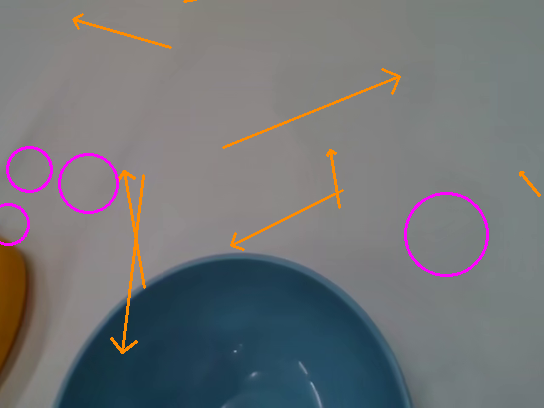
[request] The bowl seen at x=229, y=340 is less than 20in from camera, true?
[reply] Yes
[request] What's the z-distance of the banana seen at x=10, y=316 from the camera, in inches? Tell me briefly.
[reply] The camera depth at the banana seen at x=10, y=316 is 12in.
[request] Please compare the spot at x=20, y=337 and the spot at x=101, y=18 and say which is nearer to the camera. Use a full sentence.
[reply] Between the spot at x=20, y=337 and the spot at x=101, y=18, the one that comes first in depth is the spot at x=20, y=337.
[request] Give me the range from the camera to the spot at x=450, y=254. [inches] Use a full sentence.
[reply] The spot at x=450, y=254 has a depth from the camera of 10in.
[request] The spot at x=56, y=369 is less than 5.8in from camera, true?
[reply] No
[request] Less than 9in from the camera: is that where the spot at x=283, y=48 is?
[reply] No
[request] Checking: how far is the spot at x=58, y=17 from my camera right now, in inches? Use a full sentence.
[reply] In camera coordinates, the spot at x=58, y=17 has a depth of 18in.
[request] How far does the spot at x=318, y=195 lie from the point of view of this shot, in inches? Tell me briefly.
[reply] The camera is separated from the spot at x=318, y=195 by 12in.
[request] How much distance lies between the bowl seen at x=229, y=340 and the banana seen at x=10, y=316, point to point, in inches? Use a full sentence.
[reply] The Euclidean distance from the bowl seen at x=229, y=340 to the banana seen at x=10, y=316 measures 6in.
